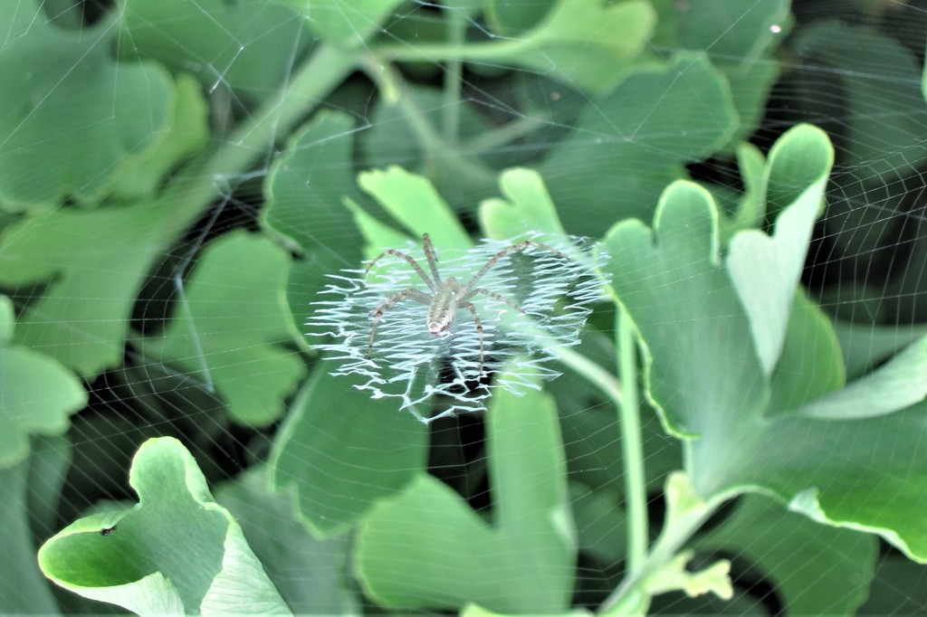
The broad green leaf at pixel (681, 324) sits 5.9 in from the camera.
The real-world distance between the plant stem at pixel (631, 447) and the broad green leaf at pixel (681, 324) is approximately 1.0 in.
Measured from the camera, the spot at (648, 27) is 6.5 in away.
